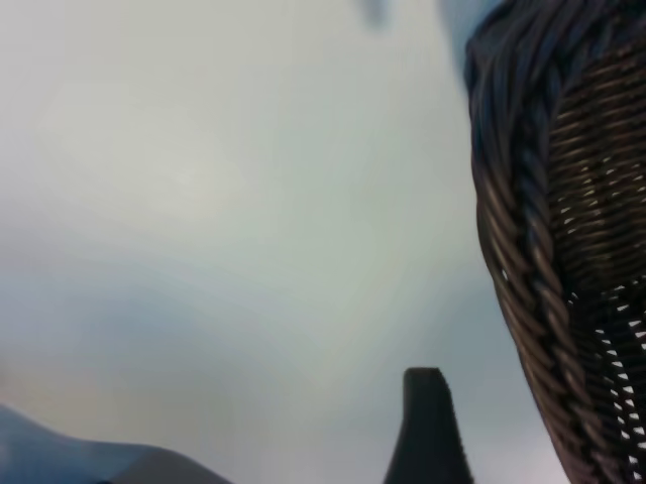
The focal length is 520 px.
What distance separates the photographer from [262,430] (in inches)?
11.70

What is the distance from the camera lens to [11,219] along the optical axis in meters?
0.23

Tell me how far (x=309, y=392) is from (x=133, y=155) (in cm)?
15.6

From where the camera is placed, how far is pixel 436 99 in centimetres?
21.9

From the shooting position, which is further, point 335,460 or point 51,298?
point 335,460

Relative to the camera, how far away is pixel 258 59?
0.677 ft

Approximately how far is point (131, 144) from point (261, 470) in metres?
0.21

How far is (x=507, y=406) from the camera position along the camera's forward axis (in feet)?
1.00

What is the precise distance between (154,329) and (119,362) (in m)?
0.03

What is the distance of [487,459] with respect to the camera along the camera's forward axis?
1.064ft

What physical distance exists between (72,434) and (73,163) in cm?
15.8

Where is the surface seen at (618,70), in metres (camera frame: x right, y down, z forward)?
(0.119, -0.065, 0.217)

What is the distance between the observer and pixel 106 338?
25.9cm

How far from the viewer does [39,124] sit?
0.690 feet

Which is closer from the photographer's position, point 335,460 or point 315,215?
point 315,215

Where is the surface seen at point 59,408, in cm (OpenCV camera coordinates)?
(-14.2, 9.5, 27.7)

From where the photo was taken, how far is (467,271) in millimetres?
259

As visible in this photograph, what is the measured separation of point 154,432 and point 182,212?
0.14m

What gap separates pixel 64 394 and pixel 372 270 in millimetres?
173

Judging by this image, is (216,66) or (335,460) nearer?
(216,66)

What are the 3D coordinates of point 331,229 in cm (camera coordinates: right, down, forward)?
(0.1, 0.0, 24.3)
